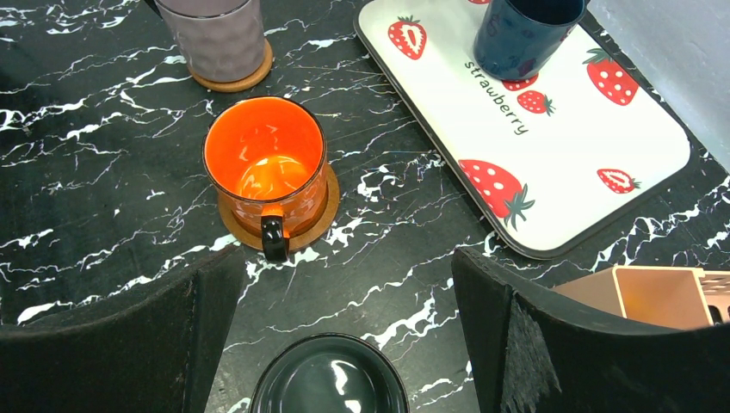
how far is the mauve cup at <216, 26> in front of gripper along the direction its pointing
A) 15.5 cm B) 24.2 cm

B

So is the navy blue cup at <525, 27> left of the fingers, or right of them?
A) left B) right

B

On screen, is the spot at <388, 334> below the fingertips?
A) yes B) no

A

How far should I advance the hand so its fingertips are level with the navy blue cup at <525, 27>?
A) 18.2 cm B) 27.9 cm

B

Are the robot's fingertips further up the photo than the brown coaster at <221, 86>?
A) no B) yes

A

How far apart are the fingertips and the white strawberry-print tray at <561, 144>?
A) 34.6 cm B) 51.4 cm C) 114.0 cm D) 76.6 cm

A

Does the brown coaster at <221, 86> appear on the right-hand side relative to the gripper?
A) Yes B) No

B

